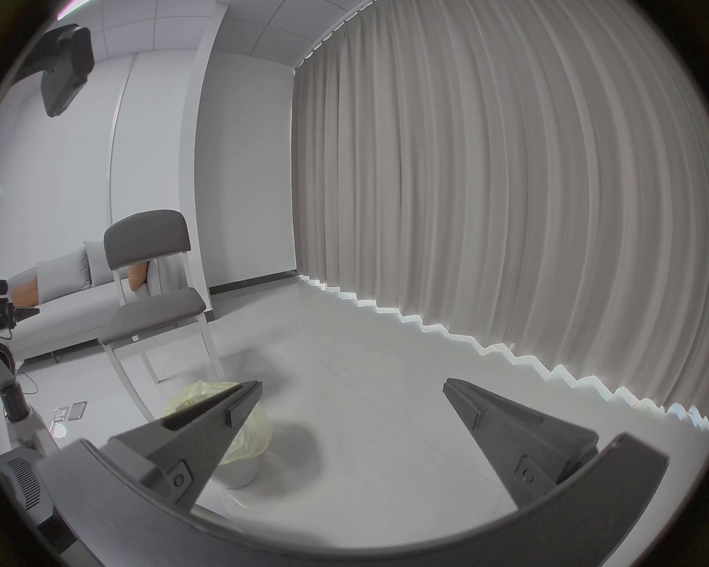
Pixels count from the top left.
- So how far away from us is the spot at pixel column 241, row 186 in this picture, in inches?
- Somewhere near 72.9 inches.
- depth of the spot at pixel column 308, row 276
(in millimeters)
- Looks like 2342 millimeters.
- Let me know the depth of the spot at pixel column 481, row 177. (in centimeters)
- The camera is 82.2 centimeters from the spot at pixel column 481, row 177.
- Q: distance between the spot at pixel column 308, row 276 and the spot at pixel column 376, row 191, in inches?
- I'd say 53.8 inches.
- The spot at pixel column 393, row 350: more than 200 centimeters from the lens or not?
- No
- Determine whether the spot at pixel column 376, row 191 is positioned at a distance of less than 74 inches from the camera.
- Yes
